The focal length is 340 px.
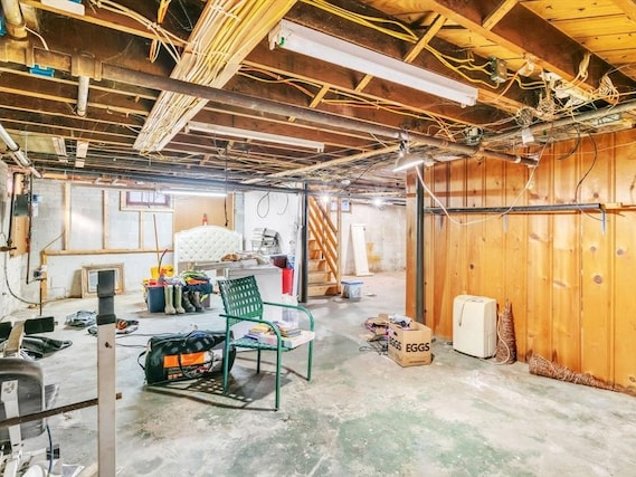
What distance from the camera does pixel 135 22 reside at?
149 cm

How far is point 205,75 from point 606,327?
370 centimetres

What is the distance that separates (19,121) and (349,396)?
347 centimetres

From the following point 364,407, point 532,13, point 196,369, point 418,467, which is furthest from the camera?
point 196,369

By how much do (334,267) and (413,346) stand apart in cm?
386

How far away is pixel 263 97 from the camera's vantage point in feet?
7.45

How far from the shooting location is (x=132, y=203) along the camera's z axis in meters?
7.26

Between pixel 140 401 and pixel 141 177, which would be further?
pixel 141 177

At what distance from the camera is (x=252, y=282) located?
11.0 feet

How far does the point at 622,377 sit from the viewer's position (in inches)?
111

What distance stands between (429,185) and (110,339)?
4.12 meters

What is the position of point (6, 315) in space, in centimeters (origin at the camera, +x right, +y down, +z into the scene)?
(-446, 111, 511)

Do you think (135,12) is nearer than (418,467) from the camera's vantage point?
Yes

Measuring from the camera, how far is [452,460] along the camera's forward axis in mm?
2003

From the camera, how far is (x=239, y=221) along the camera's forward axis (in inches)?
343

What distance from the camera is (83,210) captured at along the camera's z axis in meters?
6.80

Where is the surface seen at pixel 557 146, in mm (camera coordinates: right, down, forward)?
(2321, -887, 3222)

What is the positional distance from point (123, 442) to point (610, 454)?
9.97ft

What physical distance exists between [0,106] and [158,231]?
5085mm

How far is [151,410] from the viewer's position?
2.62m

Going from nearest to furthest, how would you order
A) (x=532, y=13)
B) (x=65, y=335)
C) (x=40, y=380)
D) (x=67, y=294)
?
(x=40, y=380) < (x=532, y=13) < (x=65, y=335) < (x=67, y=294)

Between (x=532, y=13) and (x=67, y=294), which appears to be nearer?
(x=532, y=13)

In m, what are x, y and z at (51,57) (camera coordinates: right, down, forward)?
(-1.18, -0.81, 1.58)
